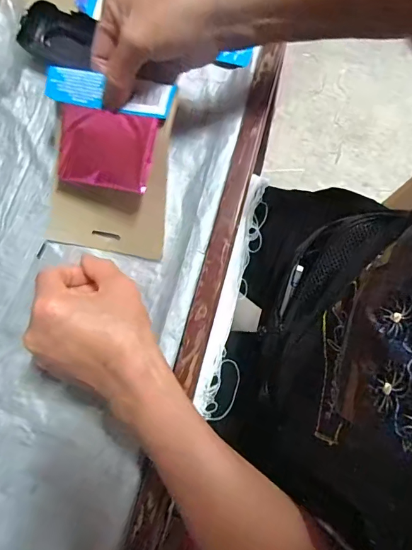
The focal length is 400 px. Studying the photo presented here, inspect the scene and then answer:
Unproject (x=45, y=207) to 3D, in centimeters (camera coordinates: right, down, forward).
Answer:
(-15.6, -6.6, 39.2)

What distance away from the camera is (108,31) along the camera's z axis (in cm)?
30.8

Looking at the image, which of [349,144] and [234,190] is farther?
[349,144]

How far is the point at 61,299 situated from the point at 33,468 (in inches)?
6.44

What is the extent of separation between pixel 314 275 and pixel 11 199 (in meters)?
0.32

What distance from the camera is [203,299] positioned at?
1.156 ft

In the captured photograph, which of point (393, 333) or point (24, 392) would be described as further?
point (24, 392)

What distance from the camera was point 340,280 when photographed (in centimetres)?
41.1

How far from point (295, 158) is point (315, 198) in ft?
1.89

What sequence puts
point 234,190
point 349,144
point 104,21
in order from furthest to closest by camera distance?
1. point 349,144
2. point 234,190
3. point 104,21

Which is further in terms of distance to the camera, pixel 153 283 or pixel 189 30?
pixel 153 283

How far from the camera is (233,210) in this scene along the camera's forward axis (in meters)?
0.36

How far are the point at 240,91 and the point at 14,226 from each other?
25.4 centimetres

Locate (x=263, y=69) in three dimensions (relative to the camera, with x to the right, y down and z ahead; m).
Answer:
(0.056, -0.201, 0.377)

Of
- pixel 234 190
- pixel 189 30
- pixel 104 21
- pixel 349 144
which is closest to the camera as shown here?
pixel 189 30

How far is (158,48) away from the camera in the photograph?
0.28m

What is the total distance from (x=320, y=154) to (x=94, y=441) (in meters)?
0.97

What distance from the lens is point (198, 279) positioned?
35.7 cm

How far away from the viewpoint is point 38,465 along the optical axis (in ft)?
1.17

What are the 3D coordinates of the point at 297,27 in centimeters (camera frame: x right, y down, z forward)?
(7.0, -19.0, 29.4)

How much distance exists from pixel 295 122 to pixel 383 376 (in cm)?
106.8

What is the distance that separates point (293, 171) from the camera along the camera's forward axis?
109.5 cm

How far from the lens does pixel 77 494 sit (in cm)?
34.7
